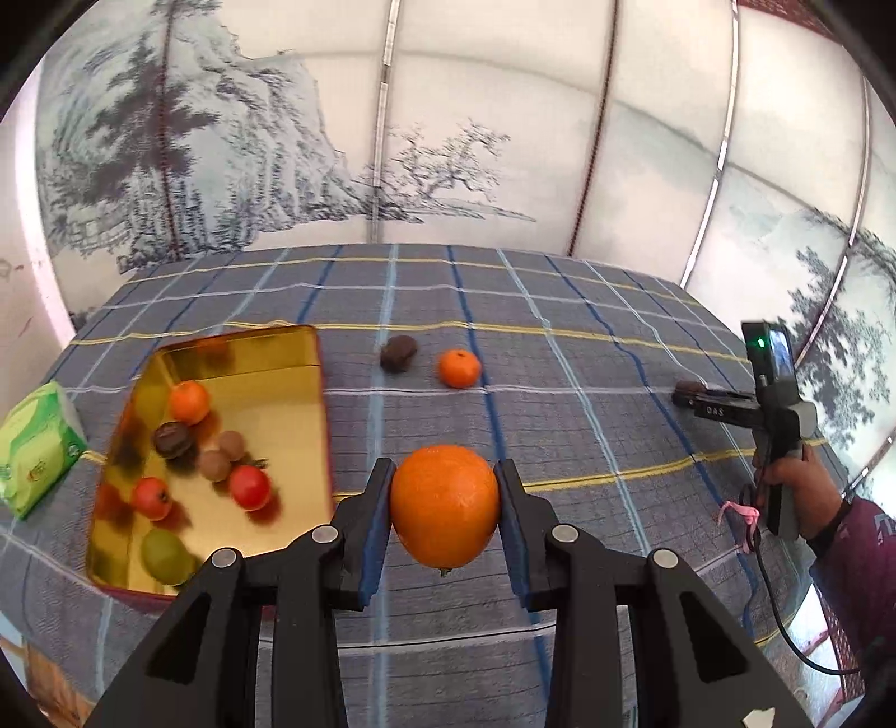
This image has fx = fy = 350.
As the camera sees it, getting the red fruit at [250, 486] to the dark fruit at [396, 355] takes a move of 8.1 cm right, 9.2 cm up and 12.7 cm forward.
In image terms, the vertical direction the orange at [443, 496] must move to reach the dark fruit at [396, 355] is up.
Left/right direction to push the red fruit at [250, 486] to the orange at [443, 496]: right.
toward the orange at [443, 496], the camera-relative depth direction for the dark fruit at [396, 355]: closer
